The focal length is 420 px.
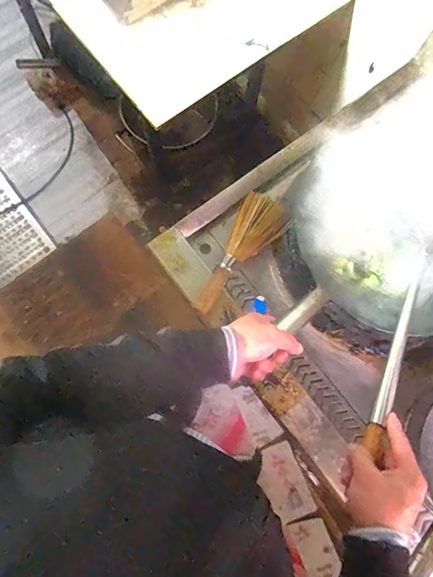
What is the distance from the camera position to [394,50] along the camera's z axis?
3.723ft

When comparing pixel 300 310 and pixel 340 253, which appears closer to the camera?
pixel 300 310

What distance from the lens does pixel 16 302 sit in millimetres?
1575

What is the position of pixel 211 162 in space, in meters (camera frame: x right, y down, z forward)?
(-0.019, -0.473, 1.593)

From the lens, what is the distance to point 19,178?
1727 millimetres

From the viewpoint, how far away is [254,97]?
4.873ft

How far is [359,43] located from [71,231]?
1.156m

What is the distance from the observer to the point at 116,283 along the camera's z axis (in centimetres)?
159.0

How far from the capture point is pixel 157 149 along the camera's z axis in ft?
5.271

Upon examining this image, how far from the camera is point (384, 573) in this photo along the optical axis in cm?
43.3

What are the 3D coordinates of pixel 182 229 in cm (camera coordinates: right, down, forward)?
(-6.9, -11.9, 86.3)

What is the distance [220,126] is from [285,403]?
1124mm

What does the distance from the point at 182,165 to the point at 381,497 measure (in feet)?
4.541

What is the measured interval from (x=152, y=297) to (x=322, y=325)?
2.752ft

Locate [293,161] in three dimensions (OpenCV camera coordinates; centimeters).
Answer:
(15.9, -26.5, 88.4)

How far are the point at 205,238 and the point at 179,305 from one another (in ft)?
2.190

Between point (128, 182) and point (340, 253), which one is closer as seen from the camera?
point (340, 253)

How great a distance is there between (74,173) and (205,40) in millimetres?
924

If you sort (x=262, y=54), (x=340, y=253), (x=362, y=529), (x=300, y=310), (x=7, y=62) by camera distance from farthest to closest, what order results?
(x=7, y=62) > (x=262, y=54) > (x=340, y=253) > (x=300, y=310) > (x=362, y=529)

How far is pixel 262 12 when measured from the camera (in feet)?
3.370

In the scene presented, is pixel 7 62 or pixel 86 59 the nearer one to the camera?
pixel 86 59

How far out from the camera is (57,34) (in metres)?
1.672

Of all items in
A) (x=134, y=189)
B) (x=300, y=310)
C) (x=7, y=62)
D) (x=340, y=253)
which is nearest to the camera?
(x=300, y=310)
